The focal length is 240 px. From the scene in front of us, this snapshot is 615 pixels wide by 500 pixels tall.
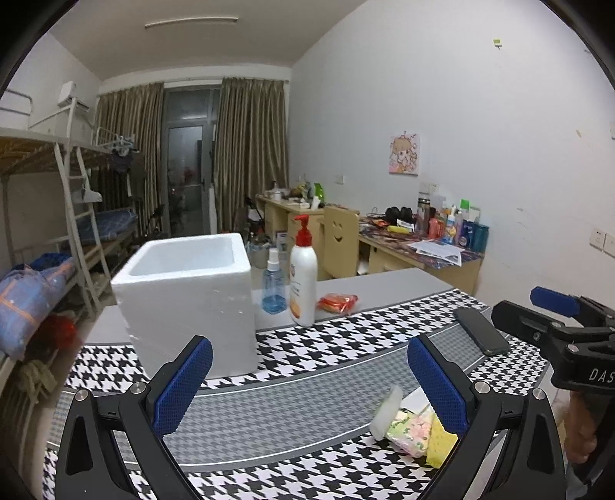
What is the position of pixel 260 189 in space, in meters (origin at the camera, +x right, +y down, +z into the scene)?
(-0.782, -1.252, 3.614)

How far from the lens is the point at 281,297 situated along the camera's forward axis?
1.514 ft

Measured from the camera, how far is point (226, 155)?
3.218 meters

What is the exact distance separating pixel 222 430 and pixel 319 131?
2980mm

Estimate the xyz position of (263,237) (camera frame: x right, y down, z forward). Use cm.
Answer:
(-53.4, -34.8, 268.4)

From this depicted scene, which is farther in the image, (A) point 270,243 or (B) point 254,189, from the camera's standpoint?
(B) point 254,189

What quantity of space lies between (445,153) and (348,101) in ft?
4.249

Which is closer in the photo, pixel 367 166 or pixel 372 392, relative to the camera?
pixel 372 392

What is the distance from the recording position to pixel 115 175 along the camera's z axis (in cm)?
250.3

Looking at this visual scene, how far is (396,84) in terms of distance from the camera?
132.7cm

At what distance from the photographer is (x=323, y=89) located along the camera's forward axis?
228.6cm

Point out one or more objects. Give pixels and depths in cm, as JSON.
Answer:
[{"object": "white foam box", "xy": [188, 292], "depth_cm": 23.4}, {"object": "red packet", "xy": [338, 302], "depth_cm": 47.2}, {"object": "lotion pump bottle", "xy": [303, 273], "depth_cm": 38.7}, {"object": "black phone", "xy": [480, 330], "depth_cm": 37.9}, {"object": "blue spray bottle", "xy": [274, 282], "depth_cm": 44.4}]

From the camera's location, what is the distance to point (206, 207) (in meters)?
3.493

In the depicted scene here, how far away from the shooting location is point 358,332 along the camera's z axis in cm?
41.2

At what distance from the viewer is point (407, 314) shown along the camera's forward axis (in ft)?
1.551

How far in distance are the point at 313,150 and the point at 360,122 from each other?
1.054m

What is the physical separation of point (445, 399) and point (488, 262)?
1314mm

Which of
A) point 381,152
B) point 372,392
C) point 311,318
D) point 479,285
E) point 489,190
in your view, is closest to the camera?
point 372,392
